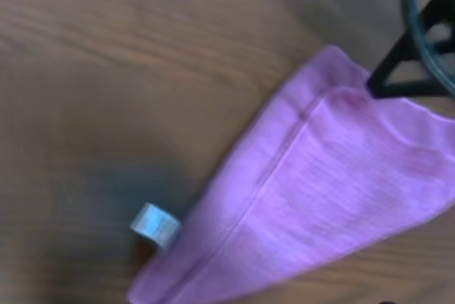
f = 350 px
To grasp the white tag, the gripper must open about 2.7 cm.
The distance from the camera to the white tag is 21.5 cm.
